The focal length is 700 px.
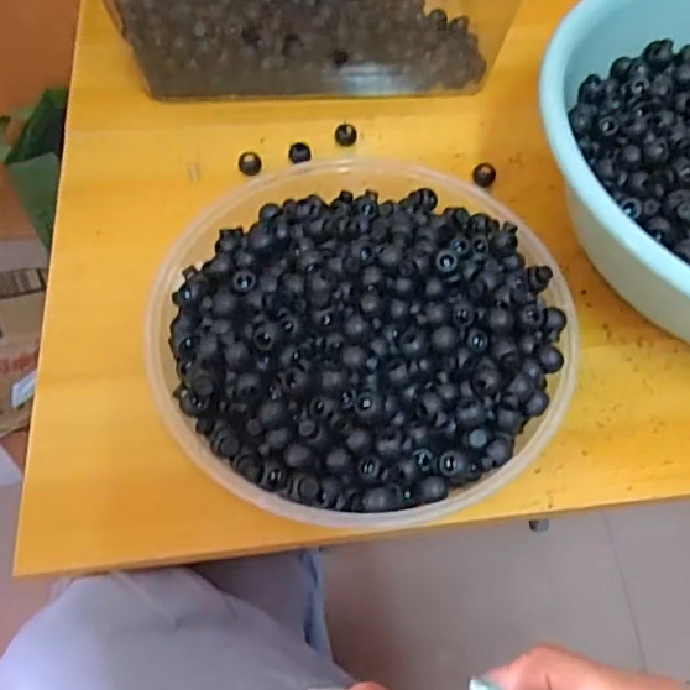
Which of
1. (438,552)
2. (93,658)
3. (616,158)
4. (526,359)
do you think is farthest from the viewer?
(438,552)

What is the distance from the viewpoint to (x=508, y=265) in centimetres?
40.5

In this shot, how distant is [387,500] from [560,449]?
111 millimetres

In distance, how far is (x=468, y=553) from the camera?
0.85 m

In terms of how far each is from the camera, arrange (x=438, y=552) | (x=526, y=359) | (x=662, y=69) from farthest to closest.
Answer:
(x=438, y=552)
(x=662, y=69)
(x=526, y=359)

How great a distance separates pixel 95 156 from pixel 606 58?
35.3 cm

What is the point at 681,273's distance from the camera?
1.112 ft

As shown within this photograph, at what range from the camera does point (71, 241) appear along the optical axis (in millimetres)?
449

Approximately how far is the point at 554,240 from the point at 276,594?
28.8 cm

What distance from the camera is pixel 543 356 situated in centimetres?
36.9

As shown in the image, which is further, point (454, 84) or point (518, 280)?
point (454, 84)

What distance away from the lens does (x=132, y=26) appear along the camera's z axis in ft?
1.52

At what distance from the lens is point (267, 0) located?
1.693 feet

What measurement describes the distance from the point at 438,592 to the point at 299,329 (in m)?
0.57

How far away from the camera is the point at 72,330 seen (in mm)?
418

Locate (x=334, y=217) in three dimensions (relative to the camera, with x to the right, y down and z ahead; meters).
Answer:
(-0.006, -0.072, 0.397)

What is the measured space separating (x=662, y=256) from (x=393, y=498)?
0.587 ft

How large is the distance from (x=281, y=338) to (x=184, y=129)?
22.0cm

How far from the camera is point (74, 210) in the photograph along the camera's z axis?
18.15 inches

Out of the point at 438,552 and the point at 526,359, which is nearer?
the point at 526,359

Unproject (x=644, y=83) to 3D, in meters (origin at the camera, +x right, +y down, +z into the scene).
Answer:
(0.194, -0.169, 0.445)

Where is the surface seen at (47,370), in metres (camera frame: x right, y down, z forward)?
(-0.168, 0.014, 0.404)

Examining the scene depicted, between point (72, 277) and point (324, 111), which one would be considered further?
point (324, 111)
